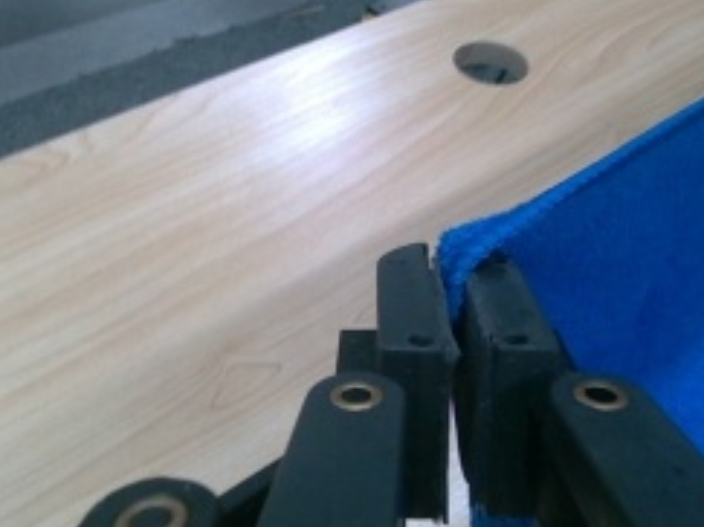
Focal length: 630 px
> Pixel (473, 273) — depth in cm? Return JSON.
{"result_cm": 10.3}
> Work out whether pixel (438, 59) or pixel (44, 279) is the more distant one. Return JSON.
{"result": "pixel (438, 59)"}
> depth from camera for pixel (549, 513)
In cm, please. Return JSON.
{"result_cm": 7.3}
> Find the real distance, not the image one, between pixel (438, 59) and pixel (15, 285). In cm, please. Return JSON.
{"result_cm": 27.6}
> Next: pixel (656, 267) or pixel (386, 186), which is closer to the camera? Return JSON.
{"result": "pixel (656, 267)"}
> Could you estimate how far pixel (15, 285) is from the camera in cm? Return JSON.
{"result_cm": 27.8}
